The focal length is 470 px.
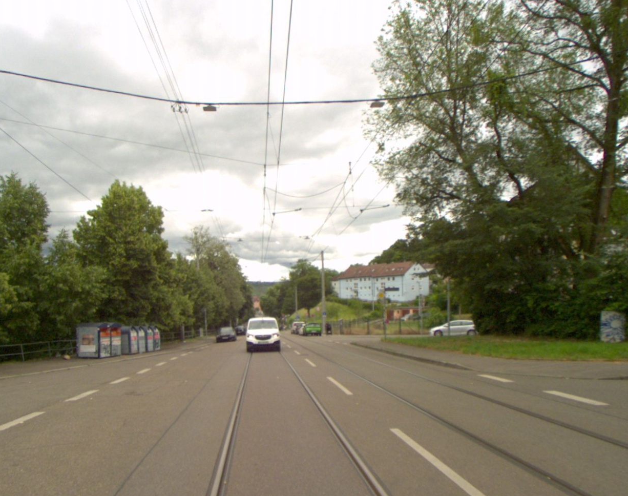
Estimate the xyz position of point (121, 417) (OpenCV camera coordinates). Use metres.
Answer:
(-3.60, 3.11, 7.88)

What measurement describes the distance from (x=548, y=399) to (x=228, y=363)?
40.3 feet

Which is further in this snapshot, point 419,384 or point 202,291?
point 202,291

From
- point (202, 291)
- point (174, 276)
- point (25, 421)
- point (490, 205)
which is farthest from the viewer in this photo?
point (202, 291)

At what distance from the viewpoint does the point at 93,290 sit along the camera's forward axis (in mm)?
24006

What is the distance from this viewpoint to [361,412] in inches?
325

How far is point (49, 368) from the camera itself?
1903 cm

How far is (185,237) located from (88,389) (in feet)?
201

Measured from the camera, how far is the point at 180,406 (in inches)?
352

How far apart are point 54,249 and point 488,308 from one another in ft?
74.0

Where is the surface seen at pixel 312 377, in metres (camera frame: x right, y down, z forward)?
(-0.12, 3.80, 13.38)

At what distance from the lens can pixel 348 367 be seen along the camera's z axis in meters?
16.1

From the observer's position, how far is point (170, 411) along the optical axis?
8337 millimetres

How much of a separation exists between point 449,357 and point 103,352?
17147mm

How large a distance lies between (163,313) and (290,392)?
90.0 feet

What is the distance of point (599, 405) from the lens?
8534 mm

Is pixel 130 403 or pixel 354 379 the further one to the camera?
pixel 354 379

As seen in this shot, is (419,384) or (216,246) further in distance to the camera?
(216,246)

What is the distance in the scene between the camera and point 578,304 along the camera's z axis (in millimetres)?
19750

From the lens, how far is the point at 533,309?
21642 millimetres

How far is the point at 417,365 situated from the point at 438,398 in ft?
23.7

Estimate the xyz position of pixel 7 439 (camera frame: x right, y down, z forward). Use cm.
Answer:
(-484, 295, 638)

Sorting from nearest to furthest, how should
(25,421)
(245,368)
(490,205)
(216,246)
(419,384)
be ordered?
(25,421) < (419,384) < (245,368) < (490,205) < (216,246)
